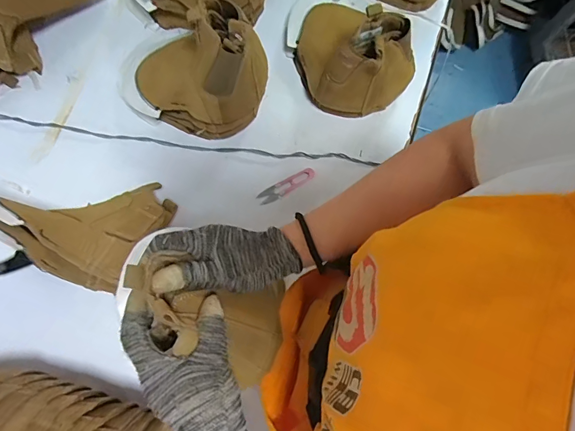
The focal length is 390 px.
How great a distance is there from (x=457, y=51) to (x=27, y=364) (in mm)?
1774

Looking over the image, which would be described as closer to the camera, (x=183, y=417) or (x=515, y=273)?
(x=515, y=273)

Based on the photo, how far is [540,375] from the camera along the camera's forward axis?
15.9 centimetres

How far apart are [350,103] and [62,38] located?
1.796ft

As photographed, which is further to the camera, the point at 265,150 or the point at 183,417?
the point at 265,150

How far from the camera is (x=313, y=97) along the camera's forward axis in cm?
66.5

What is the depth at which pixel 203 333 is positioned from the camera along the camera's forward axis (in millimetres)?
340

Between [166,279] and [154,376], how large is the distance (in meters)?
0.081

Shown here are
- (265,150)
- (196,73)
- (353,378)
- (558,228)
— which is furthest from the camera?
(265,150)

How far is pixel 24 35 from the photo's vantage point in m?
0.668

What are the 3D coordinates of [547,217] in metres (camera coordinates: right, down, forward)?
(0.126, 0.001, 0.189)

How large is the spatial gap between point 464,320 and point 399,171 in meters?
0.186

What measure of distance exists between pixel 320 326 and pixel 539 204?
10.11 inches

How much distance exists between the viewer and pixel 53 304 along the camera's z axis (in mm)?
619

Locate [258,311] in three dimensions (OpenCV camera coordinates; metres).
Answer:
(-0.031, 0.101, 0.411)

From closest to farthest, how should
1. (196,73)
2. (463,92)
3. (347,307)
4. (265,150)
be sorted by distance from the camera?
(347,307) → (196,73) → (265,150) → (463,92)

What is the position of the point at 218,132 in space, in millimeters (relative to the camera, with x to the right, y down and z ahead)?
(-112, -134, 635)

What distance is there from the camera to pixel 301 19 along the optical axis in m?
0.688

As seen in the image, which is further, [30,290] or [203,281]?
[30,290]

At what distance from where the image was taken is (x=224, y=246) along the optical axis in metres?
0.370

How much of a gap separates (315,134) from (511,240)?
0.500 metres

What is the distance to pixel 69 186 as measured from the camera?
2.152 ft

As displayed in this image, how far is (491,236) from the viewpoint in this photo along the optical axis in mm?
217
